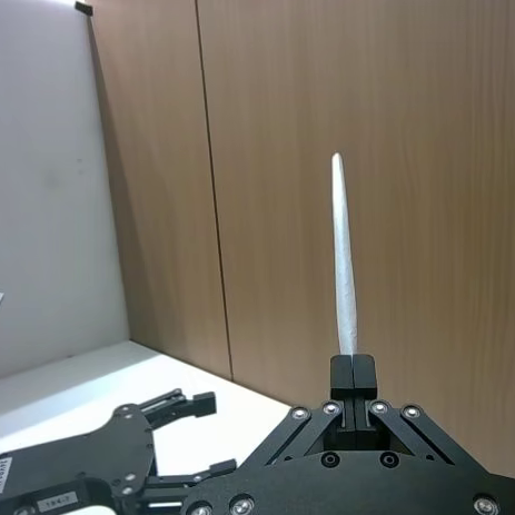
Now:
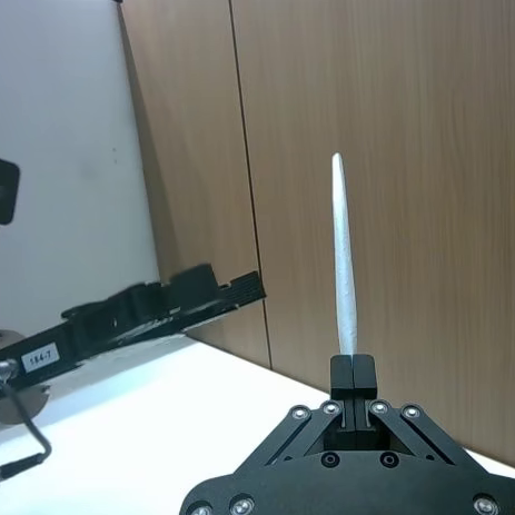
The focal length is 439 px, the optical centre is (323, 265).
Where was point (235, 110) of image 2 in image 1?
[200, 124]
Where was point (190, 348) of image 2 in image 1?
[153, 360]
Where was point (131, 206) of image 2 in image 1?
[96, 216]
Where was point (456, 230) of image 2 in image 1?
[407, 243]
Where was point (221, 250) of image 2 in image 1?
[185, 261]
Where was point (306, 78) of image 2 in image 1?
[269, 96]
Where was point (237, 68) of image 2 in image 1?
[203, 84]
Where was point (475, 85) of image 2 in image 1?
[423, 107]
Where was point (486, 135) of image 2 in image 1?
[433, 153]
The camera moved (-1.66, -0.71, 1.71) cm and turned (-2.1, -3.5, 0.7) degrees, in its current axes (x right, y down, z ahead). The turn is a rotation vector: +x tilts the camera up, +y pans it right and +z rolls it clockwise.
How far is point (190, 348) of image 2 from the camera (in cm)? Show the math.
In image 1: (153, 360)
Lens distortion: small
Corrected for the turn = (153, 360) rotated by (2.1, 3.5, -0.7) degrees = (185, 343)
Shift in x = 185 − 190 = -5 px, too small to triangulate
Depth ≈ 82.6 cm
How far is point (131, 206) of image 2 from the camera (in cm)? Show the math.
In image 1: (96, 216)
Lens distortion: small
Corrected for the turn = (96, 216) rotated by (2.1, 3.5, -0.7) degrees = (127, 204)
Shift in x = 127 − 131 = -4 px, too small to triangulate
Depth ≈ 87.1 cm
